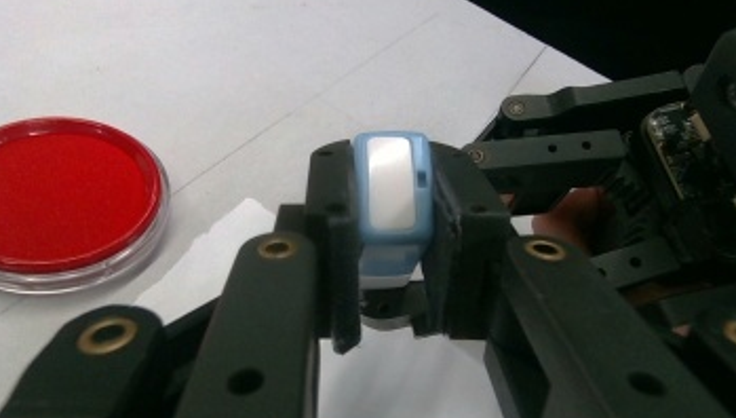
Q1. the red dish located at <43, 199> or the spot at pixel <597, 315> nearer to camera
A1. Going with the spot at pixel <597, 315>.

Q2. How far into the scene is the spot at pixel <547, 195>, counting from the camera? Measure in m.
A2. 0.156 m.

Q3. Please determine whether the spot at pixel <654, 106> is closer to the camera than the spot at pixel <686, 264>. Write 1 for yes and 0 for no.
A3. 0

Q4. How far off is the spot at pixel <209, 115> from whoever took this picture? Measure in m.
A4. Maybe 0.243 m.

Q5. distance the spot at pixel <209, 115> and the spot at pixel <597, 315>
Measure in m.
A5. It comes to 0.223 m.

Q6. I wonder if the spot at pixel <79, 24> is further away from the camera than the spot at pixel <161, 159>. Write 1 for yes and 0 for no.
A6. 1

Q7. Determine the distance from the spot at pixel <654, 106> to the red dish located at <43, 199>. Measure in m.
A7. They're about 0.214 m apart.

